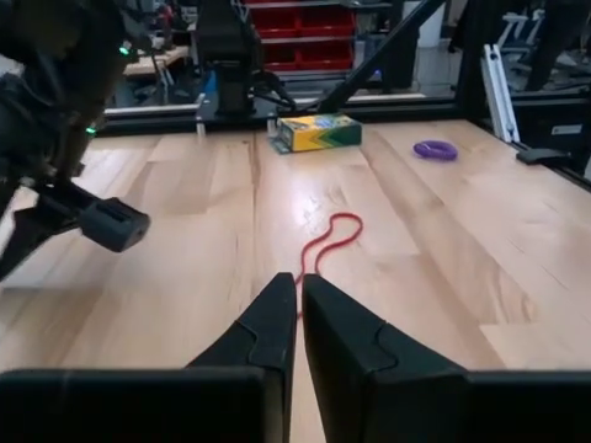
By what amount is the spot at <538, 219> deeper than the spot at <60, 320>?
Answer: 11.6 cm
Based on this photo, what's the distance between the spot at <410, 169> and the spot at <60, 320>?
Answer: 38.5 cm
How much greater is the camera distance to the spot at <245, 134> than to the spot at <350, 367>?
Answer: 53.1 cm
